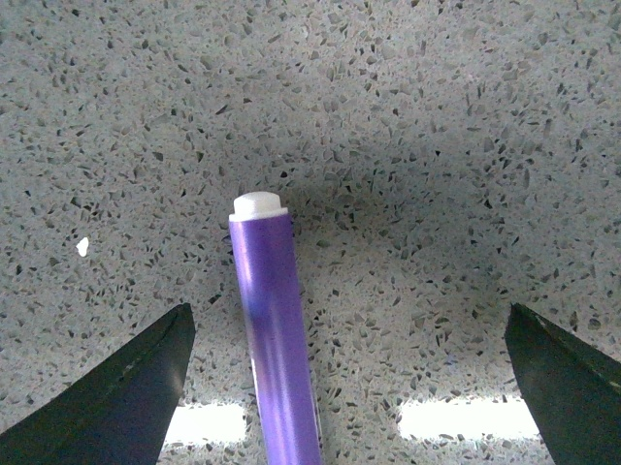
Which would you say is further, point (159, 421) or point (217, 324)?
point (217, 324)

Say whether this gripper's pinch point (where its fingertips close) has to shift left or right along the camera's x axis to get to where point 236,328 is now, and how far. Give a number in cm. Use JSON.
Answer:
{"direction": "left", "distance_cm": 3.0}

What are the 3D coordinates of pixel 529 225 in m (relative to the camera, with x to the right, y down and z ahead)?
(0.059, -0.004, 0.103)

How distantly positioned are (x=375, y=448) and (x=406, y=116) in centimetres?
9.4

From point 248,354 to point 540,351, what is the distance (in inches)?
2.95

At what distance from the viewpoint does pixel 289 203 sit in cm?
10.5

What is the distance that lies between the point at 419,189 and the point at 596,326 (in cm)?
6.1

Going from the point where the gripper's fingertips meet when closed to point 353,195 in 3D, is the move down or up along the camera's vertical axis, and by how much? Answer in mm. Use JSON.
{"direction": "up", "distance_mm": 33}

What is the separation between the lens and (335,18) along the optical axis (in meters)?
0.10

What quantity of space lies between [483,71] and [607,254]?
0.194 ft

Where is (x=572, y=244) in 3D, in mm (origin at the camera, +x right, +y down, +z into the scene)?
(71, 2, 103)

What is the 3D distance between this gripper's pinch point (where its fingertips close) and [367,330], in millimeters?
11

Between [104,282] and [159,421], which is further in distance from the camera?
[104,282]

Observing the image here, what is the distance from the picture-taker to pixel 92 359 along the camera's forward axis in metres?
0.11

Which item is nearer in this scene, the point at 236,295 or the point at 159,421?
the point at 159,421

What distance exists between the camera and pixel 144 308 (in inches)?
4.35

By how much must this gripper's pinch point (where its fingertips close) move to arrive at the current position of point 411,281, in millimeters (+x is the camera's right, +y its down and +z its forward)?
(19, -10, 5)

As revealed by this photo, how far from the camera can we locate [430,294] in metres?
0.11

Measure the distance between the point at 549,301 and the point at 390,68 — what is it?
0.250 ft

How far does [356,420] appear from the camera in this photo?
0.366 feet

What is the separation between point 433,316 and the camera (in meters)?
0.11

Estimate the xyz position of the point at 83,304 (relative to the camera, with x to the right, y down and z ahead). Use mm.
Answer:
(-66, 19, 111)

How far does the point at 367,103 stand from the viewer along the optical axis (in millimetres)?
101

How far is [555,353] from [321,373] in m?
0.06

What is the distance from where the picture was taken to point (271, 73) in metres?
0.10
